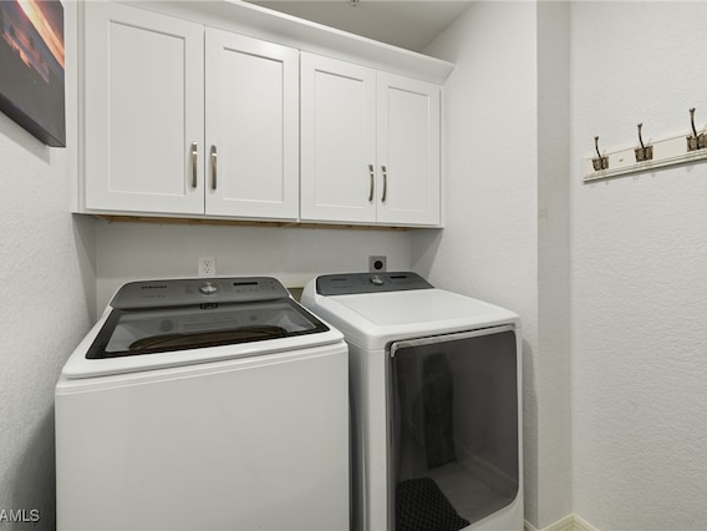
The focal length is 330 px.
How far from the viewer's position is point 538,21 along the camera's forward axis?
1416 mm

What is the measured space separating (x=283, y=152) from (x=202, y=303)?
0.78 metres

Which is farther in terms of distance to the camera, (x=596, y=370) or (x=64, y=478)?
(x=596, y=370)

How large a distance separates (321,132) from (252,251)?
74cm

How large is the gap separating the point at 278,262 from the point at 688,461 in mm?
1944

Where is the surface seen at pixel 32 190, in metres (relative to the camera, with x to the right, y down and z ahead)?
(-0.90, -0.21, 0.91)

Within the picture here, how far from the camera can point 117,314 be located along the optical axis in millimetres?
1211

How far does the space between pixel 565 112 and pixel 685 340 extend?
1.06 metres

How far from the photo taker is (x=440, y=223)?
1.96 metres

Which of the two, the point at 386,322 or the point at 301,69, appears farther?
the point at 301,69

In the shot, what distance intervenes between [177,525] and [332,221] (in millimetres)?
1275

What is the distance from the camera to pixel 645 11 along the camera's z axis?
4.20 ft

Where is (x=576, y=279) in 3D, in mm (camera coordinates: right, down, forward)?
(1039, 67, 1520)

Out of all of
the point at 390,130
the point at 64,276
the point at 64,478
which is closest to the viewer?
the point at 64,478

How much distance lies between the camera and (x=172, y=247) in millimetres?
1670

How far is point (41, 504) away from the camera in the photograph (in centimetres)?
99

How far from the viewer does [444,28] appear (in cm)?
194

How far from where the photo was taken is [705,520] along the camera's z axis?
1156 mm

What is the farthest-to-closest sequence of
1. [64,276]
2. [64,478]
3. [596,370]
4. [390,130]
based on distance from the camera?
[390,130] > [596,370] > [64,276] > [64,478]

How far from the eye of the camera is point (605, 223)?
142 cm

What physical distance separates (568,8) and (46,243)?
7.60ft

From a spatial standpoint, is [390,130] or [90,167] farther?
[390,130]

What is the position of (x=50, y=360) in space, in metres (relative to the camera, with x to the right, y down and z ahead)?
(-0.95, 0.30, 1.01)
